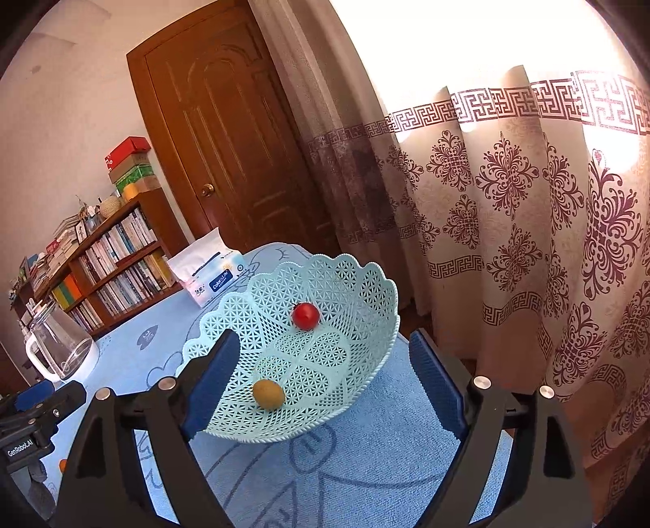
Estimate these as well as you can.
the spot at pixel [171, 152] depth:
1100 mm
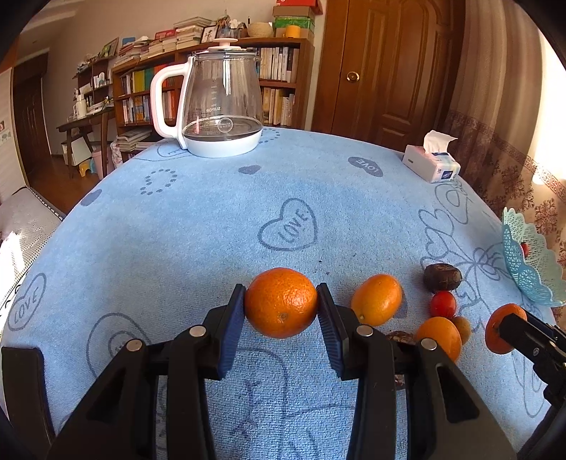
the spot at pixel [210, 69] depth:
262 mm
